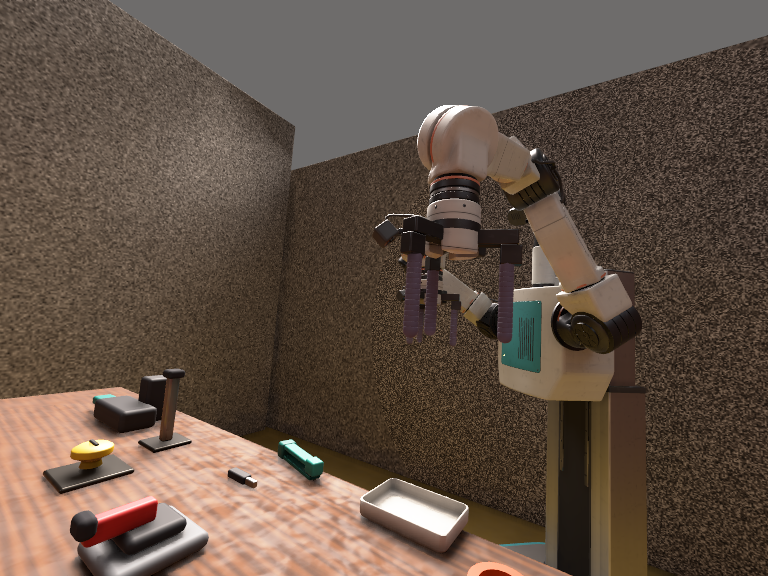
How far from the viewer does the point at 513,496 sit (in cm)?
183.5

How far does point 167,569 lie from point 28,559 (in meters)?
0.144

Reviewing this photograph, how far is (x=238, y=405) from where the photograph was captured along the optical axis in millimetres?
2702

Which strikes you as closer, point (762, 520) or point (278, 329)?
point (762, 520)

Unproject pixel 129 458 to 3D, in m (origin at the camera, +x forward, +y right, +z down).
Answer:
(0.587, -0.446, 0.299)

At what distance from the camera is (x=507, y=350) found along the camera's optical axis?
1.025 meters

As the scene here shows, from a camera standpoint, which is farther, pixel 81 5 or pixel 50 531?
pixel 81 5

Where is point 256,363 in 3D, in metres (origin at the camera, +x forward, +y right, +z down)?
(2.840, -1.082, 0.641)

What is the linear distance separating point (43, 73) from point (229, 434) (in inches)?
90.51

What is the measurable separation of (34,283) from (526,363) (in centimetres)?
236.4

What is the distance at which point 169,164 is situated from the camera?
2.272 m

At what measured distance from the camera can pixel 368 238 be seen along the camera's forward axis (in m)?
2.609

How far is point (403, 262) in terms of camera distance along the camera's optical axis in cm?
124.8

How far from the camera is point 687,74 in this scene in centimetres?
163.7

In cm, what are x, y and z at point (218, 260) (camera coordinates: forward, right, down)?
(256.0, -126.6, -21.0)

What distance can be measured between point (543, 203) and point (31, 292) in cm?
239.6

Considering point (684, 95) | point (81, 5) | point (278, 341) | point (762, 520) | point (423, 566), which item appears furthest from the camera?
point (278, 341)

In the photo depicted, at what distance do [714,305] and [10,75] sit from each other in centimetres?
351.9

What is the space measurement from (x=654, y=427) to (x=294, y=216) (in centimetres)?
292.6

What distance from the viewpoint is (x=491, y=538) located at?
5.321 feet

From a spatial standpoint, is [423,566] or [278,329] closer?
[423,566]

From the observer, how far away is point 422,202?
93.67 inches

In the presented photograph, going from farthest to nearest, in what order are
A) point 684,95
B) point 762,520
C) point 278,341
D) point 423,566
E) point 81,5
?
1. point 278,341
2. point 81,5
3. point 684,95
4. point 762,520
5. point 423,566
